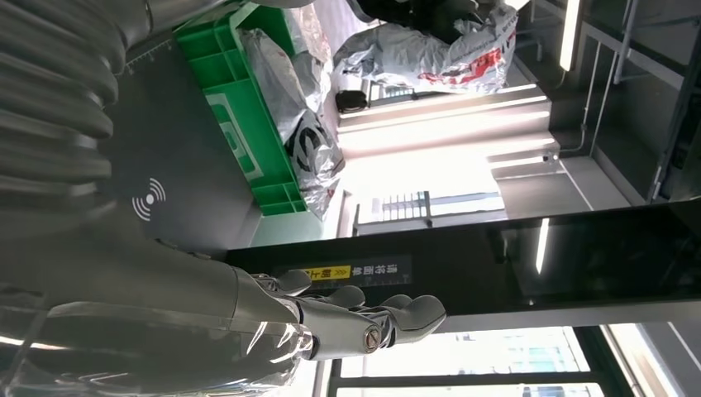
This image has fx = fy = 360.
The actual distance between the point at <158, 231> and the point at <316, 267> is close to 21.6 cm.
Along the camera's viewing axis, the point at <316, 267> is 52.0 cm out.
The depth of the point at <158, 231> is 45.8 cm.
